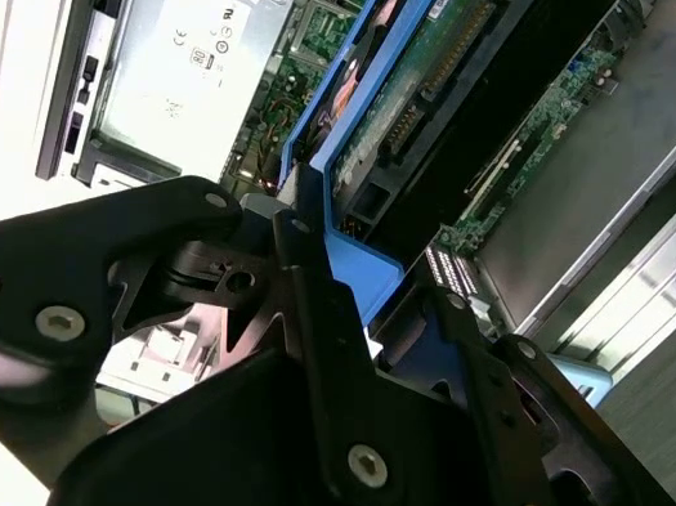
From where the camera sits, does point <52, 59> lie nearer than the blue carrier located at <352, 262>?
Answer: No
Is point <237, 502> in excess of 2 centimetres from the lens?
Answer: Yes
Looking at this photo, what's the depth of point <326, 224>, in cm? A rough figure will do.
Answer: 13 centimetres
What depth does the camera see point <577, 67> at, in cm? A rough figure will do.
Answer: 42 centimetres
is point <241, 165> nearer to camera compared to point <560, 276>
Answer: No
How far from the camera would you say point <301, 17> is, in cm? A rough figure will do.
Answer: 38 centimetres
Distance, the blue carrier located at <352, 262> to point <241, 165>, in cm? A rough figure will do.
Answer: 32 centimetres
